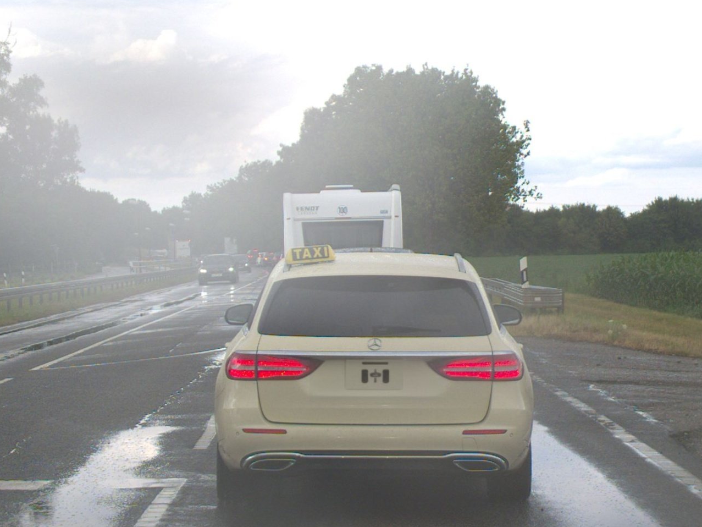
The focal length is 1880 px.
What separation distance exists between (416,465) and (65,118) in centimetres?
5330

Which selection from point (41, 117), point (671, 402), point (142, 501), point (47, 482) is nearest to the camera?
point (142, 501)

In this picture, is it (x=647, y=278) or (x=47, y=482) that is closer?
(x=47, y=482)

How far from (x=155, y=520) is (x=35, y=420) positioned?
6349 millimetres

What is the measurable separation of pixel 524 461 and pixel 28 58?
51882 mm

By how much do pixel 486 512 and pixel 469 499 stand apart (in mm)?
255

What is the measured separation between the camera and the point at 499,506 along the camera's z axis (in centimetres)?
1041

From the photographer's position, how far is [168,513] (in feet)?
35.9

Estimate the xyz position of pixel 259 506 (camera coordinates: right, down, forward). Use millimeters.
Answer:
(-486, 1287, 10036)

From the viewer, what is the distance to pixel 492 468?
9954 millimetres

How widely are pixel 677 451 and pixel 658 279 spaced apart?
50.7 m

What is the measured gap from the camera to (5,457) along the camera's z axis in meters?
14.0

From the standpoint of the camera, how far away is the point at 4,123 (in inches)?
2507

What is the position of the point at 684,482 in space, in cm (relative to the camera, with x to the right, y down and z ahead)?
(217, 142, 1231)

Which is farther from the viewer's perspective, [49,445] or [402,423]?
[49,445]

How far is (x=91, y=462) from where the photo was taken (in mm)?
13941

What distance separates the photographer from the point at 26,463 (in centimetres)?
1361

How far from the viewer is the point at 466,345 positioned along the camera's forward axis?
1002 centimetres

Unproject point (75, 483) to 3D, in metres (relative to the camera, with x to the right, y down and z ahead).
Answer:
(-1.85, 1.46, 12.58)

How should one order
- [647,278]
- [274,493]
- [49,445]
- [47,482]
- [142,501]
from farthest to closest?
[647,278] → [49,445] → [47,482] → [142,501] → [274,493]

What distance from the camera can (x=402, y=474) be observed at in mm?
9906

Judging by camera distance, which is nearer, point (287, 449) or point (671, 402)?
point (287, 449)

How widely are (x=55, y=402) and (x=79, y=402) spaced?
34cm
